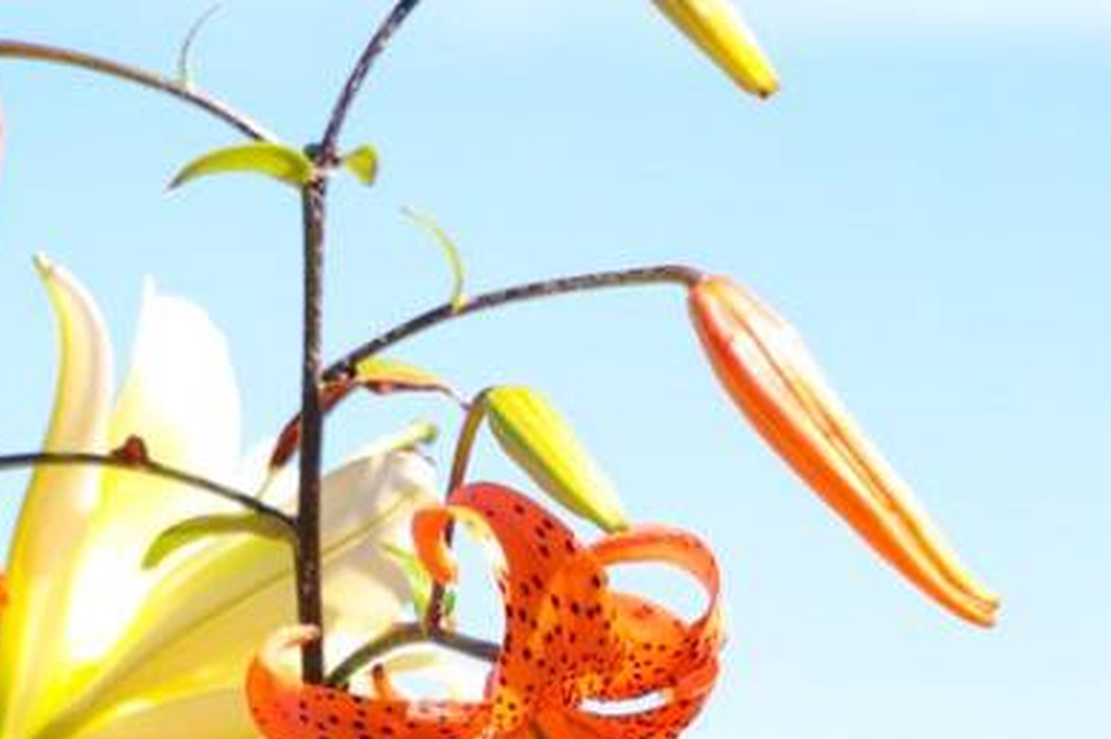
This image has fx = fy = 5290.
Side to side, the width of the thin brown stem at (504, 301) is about 4mm.
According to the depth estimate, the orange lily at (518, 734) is 1190mm from the camera.
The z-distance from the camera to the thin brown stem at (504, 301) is 1189mm.
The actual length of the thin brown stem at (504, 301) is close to 86mm.
